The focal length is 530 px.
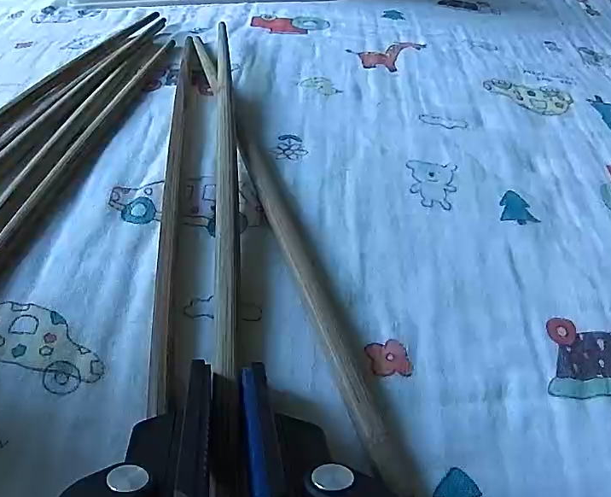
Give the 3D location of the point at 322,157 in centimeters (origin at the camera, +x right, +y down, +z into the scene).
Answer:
(0.7, -3.4, 19.8)

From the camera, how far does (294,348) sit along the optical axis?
5.54 inches

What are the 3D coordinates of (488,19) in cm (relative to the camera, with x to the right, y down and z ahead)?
(13.1, -15.4, 32.2)

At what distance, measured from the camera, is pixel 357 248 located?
167mm

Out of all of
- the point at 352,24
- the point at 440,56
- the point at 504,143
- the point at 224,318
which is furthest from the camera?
the point at 352,24

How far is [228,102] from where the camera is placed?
0.21 m

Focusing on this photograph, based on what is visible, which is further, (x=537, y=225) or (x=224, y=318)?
(x=537, y=225)

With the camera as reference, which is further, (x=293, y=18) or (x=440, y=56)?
(x=293, y=18)

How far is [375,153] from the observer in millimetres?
202

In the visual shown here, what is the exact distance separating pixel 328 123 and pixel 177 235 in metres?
0.09

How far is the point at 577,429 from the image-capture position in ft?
0.41

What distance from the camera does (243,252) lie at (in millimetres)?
163

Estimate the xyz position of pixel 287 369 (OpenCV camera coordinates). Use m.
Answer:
(-0.004, 0.032, 0.137)

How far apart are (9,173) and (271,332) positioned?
5.07 inches

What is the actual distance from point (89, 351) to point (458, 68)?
0.22 m

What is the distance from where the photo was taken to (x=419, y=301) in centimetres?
15.4

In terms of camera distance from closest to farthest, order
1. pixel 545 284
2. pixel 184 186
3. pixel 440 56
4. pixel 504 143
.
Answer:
pixel 545 284 < pixel 184 186 < pixel 504 143 < pixel 440 56

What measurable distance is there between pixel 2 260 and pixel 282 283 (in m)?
0.09

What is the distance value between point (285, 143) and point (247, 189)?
32 mm

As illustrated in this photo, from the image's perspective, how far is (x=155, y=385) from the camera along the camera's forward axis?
12.7 centimetres

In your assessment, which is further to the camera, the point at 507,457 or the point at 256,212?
the point at 256,212

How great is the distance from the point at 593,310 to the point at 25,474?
17.4cm

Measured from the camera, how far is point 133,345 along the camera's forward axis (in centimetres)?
13.7
